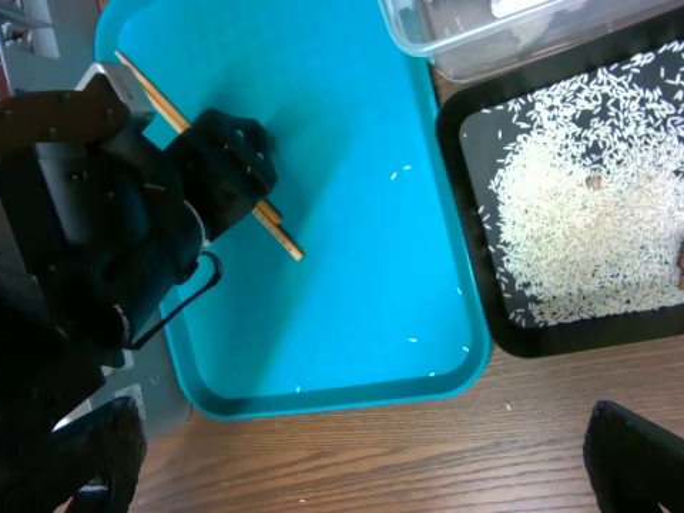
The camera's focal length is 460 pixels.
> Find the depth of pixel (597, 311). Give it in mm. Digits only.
316
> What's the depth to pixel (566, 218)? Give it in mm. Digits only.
316
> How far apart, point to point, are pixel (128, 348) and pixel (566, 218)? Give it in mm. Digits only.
288
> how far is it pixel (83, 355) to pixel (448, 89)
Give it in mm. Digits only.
287
